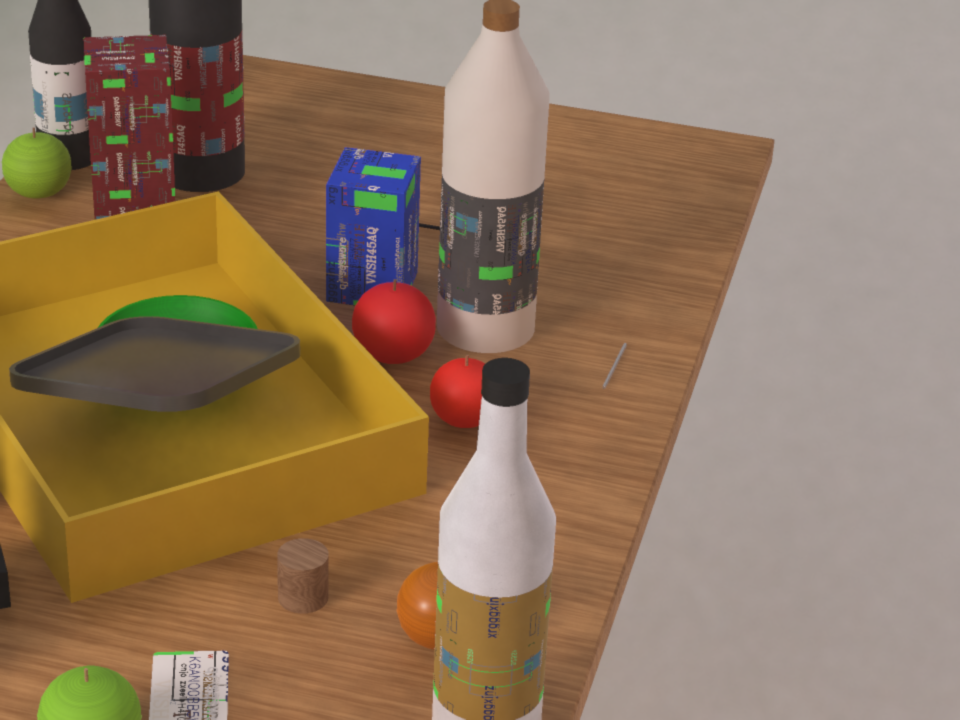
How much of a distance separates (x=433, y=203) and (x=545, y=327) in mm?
242

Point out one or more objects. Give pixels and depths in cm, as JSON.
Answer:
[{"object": "box", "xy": [129, 123], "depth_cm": 196.4}, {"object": "tray", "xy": [155, 363], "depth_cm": 179.8}]

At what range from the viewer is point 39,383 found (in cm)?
173.5

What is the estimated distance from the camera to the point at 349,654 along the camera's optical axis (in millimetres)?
1605

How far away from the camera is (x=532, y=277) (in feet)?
6.33

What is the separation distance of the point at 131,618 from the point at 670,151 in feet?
2.91

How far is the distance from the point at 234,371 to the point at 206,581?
0.19 m

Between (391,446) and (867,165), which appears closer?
(391,446)

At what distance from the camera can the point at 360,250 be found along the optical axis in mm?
1969

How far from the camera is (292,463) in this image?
168.2 cm

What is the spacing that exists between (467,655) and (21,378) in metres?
0.48

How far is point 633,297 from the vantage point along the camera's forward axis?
2.03 m

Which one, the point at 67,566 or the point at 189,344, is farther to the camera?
the point at 189,344

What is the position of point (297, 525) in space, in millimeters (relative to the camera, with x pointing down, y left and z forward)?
(128, 142, 1717)

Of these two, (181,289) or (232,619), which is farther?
(181,289)

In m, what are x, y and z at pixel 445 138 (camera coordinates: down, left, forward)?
(-0.187, 0.029, 1.864)

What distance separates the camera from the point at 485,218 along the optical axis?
6.138 ft

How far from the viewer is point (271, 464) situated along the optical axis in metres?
1.67
